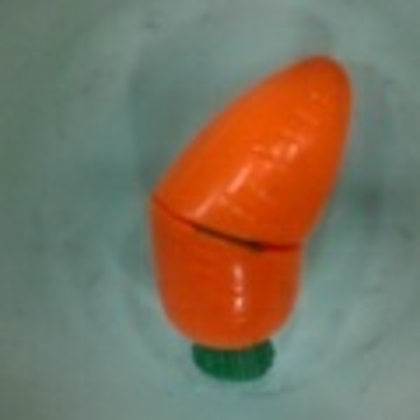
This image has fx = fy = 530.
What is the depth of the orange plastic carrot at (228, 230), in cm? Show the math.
Physical size ≈ 6.2 cm
Endpoints: (193, 341), (281, 71)
Apparent size = sqrt((281 - 193)^2 + (341 - 71)^2) = 284 px
Distance from the camera = focal length * physical size / apparent size = 530 * 6.2 / 284 = 11.6 cm
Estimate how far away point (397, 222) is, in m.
0.141
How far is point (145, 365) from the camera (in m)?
0.138
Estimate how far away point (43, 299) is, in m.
0.129
